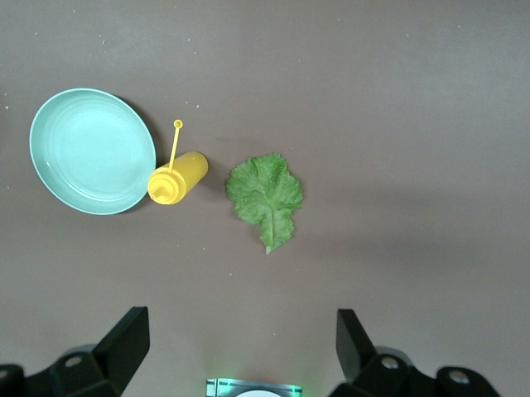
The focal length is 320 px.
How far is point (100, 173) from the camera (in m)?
0.53
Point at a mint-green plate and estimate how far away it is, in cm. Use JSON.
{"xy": [92, 150], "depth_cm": 51.7}
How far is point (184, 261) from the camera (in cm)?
57.6
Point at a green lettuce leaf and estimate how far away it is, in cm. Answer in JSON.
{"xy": [267, 197], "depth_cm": 52.4}
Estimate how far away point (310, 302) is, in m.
0.59
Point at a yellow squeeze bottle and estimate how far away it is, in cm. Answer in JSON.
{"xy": [179, 178], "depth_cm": 38.9}
